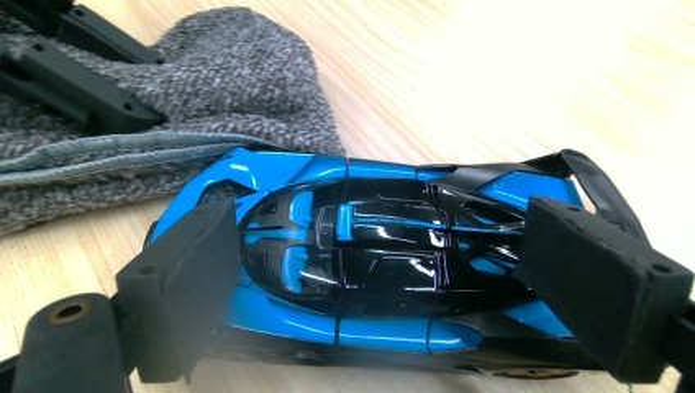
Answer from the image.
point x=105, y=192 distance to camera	12.3 cm
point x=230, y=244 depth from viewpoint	8.2 cm
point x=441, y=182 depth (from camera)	11.6 cm
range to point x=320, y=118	13.7 cm
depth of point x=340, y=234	9.7 cm
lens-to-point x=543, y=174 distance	11.8 cm
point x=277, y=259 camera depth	10.2 cm
